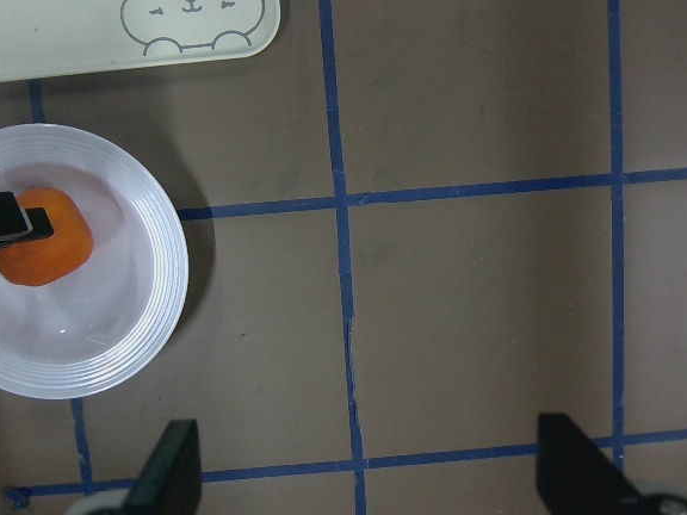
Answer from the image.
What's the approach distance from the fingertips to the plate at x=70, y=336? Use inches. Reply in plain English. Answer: The plate at x=70, y=336 lies ahead of the gripper tips, along the gripper axis, by 12.1 in.
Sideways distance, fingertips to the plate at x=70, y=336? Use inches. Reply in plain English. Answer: Taken left-right from the claw, the plate at x=70, y=336 is located 9.0 in left.
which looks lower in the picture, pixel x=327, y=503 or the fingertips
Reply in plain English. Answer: Pixel x=327, y=503 is lower in the picture.
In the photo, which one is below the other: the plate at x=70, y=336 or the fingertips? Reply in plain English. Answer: The fingertips appear below the plate at x=70, y=336 in the photo.
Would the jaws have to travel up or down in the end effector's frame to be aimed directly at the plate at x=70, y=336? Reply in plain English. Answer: In the tool frame, pointing straight at the plate at x=70, y=336 requires the gripper to move down.
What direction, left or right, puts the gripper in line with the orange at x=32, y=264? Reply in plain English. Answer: Relative to the end effector, the orange at x=32, y=264 falls on the left.
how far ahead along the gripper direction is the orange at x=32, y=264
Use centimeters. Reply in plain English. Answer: Only counting the approach direction, the orange at x=32, y=264 is forward of the fingertip plane by 24.4 cm.
